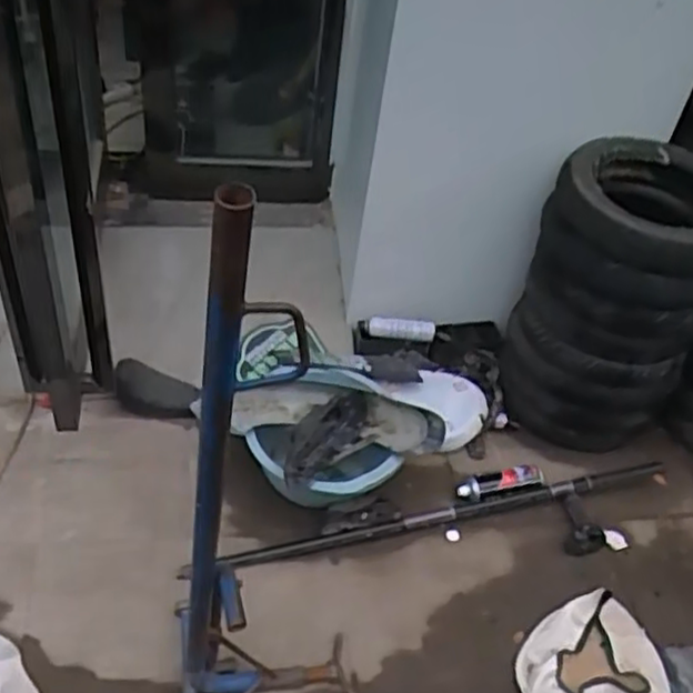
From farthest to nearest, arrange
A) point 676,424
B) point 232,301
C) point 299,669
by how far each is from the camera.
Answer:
point 676,424
point 299,669
point 232,301

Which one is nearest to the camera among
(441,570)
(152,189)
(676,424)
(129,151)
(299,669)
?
(299,669)

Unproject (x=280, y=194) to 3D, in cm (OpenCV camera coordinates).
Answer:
(-20.4, -46.3, 236.8)

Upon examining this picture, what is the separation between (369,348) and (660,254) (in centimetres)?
75.2

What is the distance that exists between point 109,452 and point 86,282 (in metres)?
0.389

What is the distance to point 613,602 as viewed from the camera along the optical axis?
5.220 feet

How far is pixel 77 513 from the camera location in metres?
1.613

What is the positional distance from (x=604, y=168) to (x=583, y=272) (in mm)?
416

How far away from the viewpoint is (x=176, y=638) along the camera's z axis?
4.700 ft

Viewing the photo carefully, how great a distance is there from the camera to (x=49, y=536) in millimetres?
1566

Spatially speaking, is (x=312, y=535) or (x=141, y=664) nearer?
(x=141, y=664)

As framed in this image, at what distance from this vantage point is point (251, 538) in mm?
1599

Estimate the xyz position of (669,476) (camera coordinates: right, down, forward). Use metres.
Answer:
(0.776, 0.316, 1.905)

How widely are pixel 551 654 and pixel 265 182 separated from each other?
1.527m

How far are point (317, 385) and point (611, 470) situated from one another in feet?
2.459

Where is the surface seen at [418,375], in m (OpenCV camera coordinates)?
(0.176, 0.074, 1.933)

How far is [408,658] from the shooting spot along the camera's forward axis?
1455mm

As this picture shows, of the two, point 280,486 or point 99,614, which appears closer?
point 99,614

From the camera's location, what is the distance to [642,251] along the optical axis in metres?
1.537

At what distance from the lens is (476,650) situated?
58.63 inches

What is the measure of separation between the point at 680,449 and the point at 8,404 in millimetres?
1633

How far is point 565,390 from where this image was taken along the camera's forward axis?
1892 mm

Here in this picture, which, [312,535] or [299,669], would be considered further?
[312,535]
